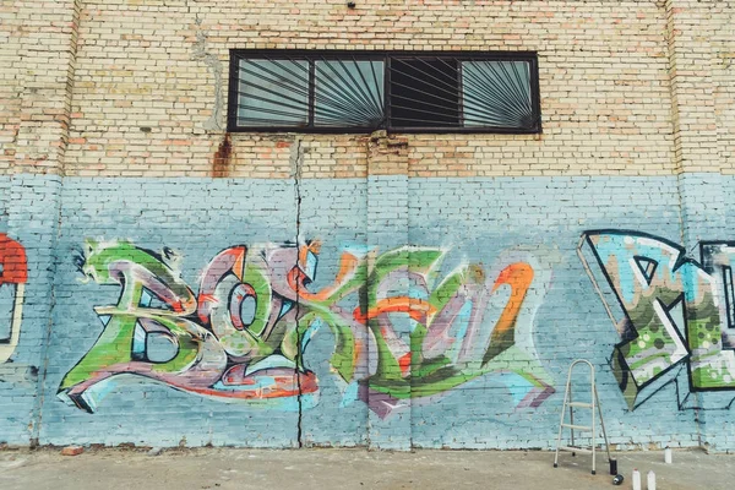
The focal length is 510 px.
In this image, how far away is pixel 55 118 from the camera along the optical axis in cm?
555

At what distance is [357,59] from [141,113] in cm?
253

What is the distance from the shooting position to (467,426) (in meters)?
5.36

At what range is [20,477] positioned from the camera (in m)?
4.45

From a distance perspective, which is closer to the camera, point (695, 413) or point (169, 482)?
point (169, 482)

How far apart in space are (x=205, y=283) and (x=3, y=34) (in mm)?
3646

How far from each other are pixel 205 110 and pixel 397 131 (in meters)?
2.20

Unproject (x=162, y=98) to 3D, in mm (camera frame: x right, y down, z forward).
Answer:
(-2324, -1658, 5773)

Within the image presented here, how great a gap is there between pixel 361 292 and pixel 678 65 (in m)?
4.49

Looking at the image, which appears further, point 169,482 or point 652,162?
point 652,162

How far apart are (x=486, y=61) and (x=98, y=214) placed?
15.6 feet

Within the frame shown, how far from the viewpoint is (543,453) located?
205 inches

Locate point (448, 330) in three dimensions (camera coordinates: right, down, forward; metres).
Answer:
(0.88, 0.92, 5.50)

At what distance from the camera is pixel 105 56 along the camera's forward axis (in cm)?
582

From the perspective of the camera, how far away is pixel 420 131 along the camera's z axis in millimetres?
5871

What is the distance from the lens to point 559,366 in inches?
215

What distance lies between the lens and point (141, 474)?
452 cm

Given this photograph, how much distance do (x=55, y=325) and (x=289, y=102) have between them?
3.51m

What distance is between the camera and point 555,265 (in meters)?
5.64

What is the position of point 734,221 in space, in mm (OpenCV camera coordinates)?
(4150, -270, 5766)
